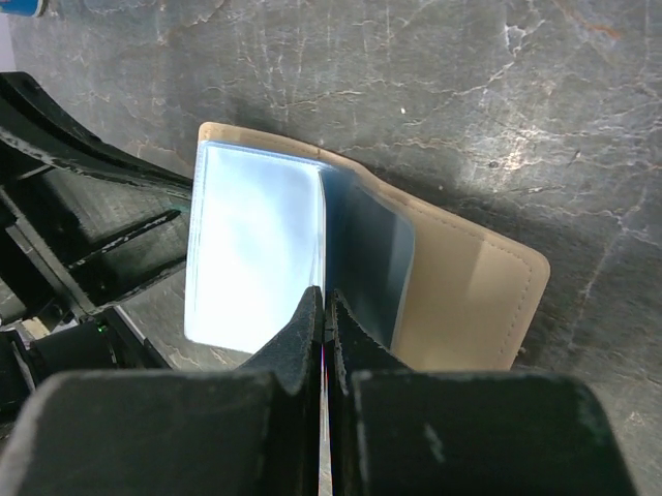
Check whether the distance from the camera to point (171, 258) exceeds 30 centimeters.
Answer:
no
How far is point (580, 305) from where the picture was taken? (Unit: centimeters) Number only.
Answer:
11.6
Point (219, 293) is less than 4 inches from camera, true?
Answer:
no
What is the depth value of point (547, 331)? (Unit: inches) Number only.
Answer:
4.9
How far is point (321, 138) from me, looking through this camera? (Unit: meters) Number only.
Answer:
0.165
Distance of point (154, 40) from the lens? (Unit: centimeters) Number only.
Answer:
23.0
